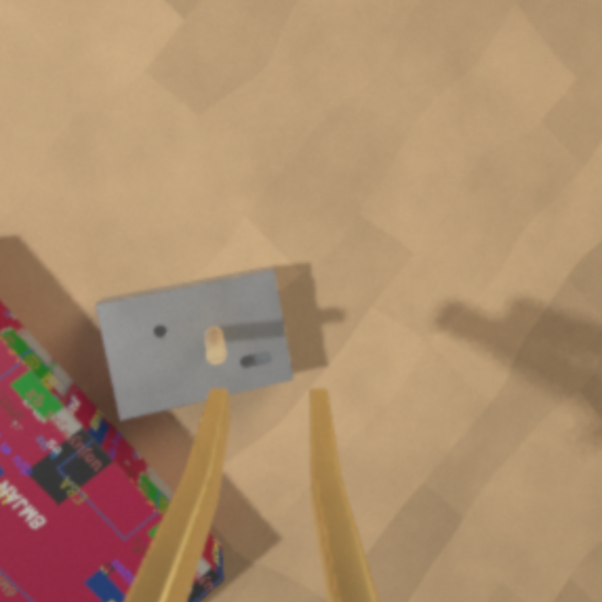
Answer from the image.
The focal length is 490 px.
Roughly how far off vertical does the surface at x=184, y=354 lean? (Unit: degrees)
90
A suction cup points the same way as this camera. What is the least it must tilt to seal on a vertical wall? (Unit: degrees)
75
